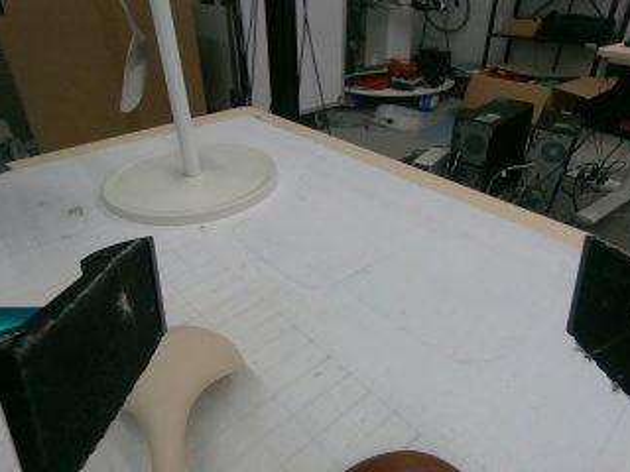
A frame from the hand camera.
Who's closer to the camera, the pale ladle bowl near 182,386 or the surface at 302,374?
The pale ladle bowl near 182,386 is the nearer one.

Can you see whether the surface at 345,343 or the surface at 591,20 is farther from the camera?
The surface at 591,20 lies farther out.

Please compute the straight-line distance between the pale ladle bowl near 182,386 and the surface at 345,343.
Estimated: 126 millimetres.

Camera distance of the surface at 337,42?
Estimated at 2449 millimetres.

